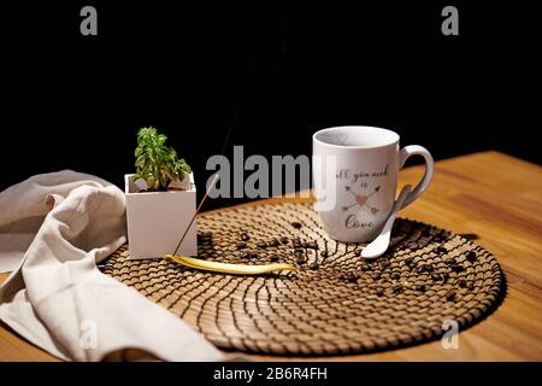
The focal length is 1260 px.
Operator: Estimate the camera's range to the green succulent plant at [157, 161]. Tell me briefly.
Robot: 117.7 cm.
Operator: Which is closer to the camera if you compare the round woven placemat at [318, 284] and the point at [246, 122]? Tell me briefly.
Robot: The round woven placemat at [318, 284], I think.
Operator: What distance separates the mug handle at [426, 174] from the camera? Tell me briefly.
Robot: Looks like 125.9 cm.
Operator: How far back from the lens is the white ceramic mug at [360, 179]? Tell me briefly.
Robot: Its depth is about 120.1 cm.
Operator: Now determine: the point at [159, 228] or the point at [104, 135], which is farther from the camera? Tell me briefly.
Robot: The point at [104, 135] sits farther back.
